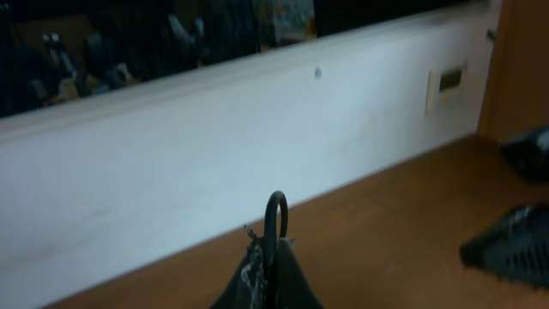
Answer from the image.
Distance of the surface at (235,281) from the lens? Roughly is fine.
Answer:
65 millimetres.
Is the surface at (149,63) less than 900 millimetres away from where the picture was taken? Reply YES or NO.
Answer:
YES.
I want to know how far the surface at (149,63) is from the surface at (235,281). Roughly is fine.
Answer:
581 millimetres.
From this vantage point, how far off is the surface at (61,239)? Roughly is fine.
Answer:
551 millimetres.
